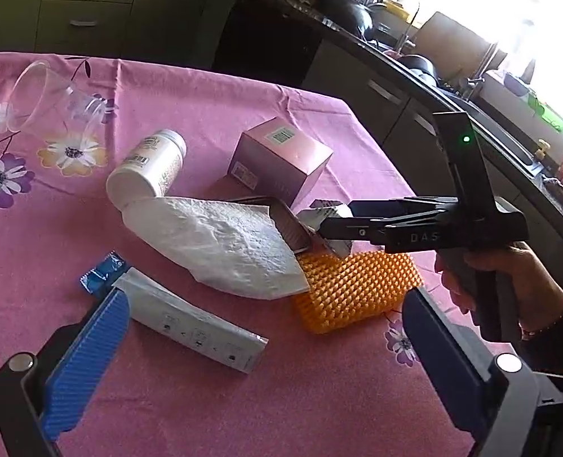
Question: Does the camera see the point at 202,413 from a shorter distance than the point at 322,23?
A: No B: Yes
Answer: B

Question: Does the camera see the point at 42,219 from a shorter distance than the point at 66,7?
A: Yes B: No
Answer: A

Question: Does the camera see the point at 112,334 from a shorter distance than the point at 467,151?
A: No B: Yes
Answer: B

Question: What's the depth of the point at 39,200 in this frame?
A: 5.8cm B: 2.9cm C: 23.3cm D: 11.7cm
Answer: C

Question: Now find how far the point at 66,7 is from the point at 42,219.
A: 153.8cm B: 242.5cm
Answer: A

